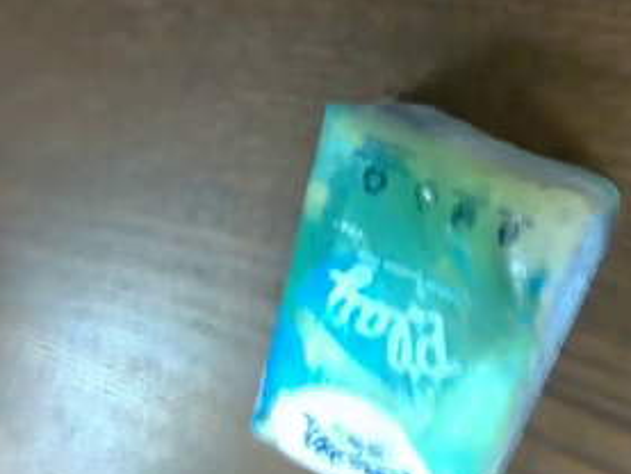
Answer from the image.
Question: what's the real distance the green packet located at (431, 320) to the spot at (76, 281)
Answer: approximately 133 mm

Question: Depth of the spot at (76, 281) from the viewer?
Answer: approximately 216 mm

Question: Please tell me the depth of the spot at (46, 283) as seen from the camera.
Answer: approximately 223 mm

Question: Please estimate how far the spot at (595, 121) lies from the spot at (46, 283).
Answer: approximately 162 mm

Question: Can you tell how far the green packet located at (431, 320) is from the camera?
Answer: approximately 115 mm

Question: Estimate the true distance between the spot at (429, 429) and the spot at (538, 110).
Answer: approximately 65 mm

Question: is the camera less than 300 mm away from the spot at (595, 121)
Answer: yep

